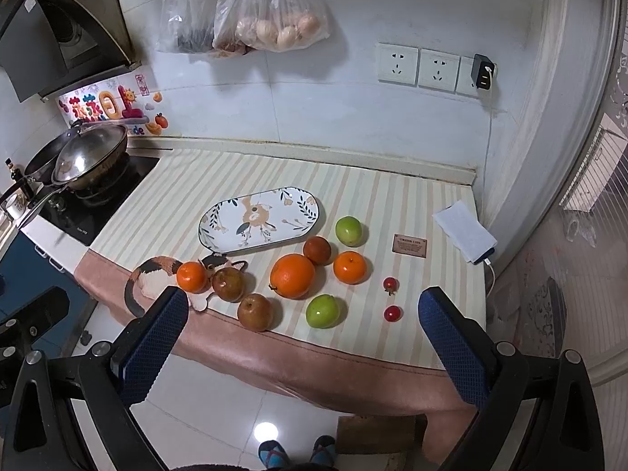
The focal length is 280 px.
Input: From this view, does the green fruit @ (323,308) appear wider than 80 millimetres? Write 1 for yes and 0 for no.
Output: 0
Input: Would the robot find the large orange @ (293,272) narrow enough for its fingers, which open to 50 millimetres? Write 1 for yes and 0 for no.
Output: 0
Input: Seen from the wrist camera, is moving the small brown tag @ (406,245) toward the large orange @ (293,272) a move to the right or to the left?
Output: Left
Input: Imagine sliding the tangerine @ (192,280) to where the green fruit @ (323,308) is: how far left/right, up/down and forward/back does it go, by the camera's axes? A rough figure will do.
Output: 252 millimetres to the right / 25 millimetres down / 66 millimetres back
